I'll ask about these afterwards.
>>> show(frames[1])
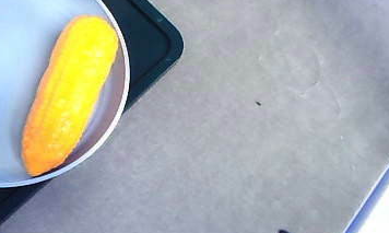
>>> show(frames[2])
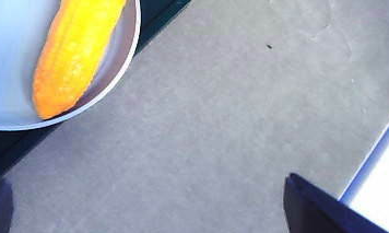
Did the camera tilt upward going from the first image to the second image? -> no
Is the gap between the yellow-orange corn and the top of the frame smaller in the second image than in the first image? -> yes
